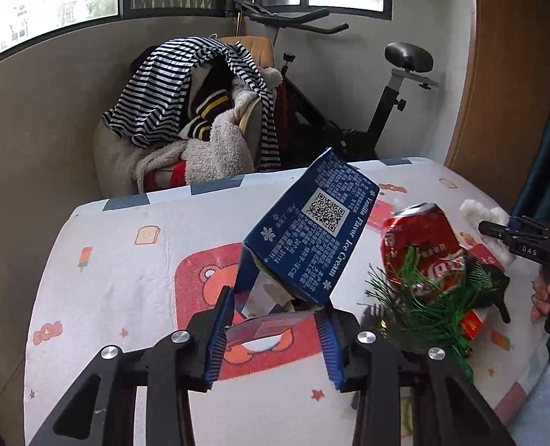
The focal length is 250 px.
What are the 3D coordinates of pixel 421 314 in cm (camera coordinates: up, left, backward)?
(-8.3, -13.5, -18.5)

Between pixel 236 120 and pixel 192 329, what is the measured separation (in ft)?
1.882

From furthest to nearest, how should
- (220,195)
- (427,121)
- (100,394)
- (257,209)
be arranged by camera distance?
(427,121) > (220,195) > (257,209) > (100,394)

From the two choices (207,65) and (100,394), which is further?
(207,65)

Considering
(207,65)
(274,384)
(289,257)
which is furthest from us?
(207,65)

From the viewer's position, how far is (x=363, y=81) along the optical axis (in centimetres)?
100.7

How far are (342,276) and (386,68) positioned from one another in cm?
112.9

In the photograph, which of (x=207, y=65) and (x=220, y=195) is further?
(x=207, y=65)

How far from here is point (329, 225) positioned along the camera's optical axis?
0.103 meters

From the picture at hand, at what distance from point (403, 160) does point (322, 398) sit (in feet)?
1.939

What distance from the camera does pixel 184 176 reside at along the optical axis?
2.034 ft

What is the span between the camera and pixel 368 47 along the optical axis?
2.930ft

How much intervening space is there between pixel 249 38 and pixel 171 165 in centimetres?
60.8

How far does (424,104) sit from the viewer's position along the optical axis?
0.907m

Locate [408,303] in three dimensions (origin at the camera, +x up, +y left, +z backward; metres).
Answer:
(-0.074, -0.125, -0.195)

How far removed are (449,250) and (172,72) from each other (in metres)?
0.768

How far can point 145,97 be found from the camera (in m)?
0.611

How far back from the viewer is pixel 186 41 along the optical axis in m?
0.574

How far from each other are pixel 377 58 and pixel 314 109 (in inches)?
17.41

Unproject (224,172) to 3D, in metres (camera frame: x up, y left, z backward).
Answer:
(0.122, 0.122, -0.574)

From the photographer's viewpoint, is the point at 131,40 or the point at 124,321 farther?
the point at 131,40

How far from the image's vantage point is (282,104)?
822 millimetres

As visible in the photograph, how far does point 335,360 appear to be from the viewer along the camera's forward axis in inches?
2.94
